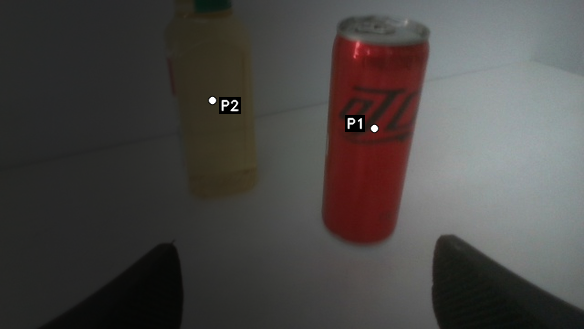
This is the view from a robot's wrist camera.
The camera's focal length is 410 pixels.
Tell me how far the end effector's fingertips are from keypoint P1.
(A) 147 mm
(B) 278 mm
A
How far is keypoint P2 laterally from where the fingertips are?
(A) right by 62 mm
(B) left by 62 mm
B
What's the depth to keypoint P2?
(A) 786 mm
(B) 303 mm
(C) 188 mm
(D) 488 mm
B
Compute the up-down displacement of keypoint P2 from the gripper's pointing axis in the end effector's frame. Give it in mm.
up by 7 mm
